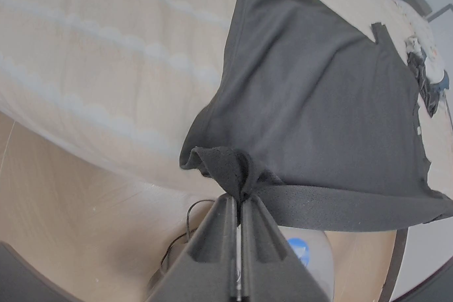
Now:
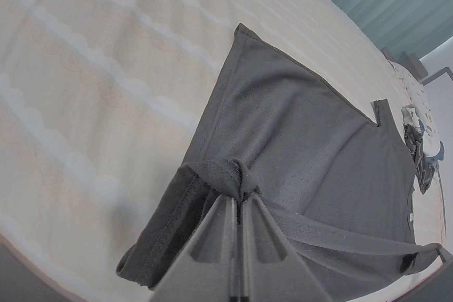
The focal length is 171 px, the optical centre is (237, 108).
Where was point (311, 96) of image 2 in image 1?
[311, 11]
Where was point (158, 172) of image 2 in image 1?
[212, 51]
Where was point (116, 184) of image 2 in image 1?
[184, 59]
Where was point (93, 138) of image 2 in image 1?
[162, 35]
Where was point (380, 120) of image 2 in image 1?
[378, 39]
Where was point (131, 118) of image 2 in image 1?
[185, 23]
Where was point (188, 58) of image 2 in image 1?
out of view
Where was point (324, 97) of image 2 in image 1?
[323, 13]
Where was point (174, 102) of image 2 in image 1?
[212, 12]
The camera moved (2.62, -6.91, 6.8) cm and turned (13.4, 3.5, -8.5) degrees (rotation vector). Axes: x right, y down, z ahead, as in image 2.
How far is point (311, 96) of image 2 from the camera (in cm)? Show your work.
In image 1: (311, 11)
Lens distortion: too large to triangulate
Depth by eye ≈ 23.4 cm
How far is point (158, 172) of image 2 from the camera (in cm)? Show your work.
In image 1: (212, 51)
Lens distortion: too large to triangulate
Depth by eye ≈ 11.5 cm
